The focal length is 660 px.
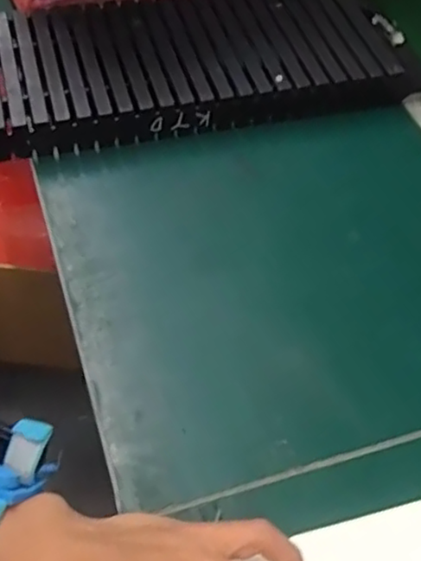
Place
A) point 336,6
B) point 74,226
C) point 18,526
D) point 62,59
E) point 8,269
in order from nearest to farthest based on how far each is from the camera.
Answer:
point 18,526 < point 74,226 < point 62,59 < point 336,6 < point 8,269

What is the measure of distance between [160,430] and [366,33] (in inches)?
14.34

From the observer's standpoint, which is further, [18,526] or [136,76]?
[136,76]

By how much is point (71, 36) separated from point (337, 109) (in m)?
0.222

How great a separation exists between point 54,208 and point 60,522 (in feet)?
0.685

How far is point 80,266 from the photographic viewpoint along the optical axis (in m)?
0.419

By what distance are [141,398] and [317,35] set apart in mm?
332

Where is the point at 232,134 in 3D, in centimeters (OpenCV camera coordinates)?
(1.7, -11.4, 50.8)

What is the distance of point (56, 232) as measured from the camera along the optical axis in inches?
16.83

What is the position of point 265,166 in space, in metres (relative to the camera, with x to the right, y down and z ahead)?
(0.041, -0.085, 0.487)

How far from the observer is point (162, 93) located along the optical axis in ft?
1.559

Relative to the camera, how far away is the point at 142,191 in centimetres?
46.3

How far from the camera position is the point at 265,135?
511 mm

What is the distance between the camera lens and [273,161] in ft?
1.612

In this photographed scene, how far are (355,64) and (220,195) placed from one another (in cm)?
16.2

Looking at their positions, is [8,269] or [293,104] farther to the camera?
[8,269]

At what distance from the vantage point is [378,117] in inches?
20.91

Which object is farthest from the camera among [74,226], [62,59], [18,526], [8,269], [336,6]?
[8,269]

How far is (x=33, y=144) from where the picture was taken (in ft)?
1.510

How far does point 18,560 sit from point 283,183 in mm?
300

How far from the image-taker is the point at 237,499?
35.1cm

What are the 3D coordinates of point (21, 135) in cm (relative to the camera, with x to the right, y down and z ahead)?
(-13.3, -10.2, 45.0)

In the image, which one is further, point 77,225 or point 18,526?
point 77,225
